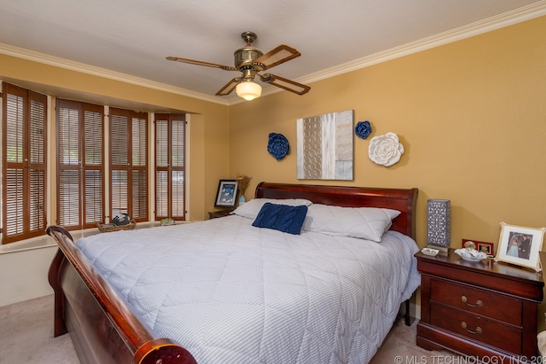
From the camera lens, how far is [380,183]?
270cm

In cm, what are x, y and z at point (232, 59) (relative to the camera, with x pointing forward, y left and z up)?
(279, 43, 130)

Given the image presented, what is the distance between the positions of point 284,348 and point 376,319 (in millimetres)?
877

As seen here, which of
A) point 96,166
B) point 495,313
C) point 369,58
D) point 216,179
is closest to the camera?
point 495,313

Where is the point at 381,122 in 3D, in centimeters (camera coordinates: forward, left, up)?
(268, -111, 61)

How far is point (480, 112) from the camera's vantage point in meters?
2.14

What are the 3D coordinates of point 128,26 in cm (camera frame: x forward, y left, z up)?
(219, 121, 130)

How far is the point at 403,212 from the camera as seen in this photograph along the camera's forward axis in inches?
95.3

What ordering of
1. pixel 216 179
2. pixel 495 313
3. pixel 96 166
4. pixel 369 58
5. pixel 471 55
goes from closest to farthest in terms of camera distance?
pixel 495 313 → pixel 471 55 → pixel 369 58 → pixel 96 166 → pixel 216 179

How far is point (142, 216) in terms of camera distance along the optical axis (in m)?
4.02

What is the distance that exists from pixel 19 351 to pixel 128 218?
68.7 inches

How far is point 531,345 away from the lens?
1.63 metres

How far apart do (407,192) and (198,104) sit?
3.17 m

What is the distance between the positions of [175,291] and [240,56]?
1.72 metres

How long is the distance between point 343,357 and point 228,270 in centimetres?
73

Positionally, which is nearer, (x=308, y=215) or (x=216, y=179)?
(x=308, y=215)

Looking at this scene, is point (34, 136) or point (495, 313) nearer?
point (495, 313)

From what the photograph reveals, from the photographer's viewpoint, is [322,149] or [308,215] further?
[322,149]

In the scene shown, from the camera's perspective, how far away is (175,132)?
13.5ft

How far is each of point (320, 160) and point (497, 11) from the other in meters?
1.93

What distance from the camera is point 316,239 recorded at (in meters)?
2.20

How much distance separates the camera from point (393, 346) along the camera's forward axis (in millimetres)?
2048

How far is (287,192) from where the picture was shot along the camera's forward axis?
3.37 metres
